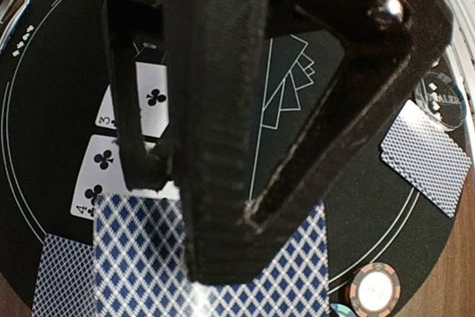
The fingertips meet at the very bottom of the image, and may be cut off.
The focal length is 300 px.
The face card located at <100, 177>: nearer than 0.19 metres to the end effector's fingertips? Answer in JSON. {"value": true}
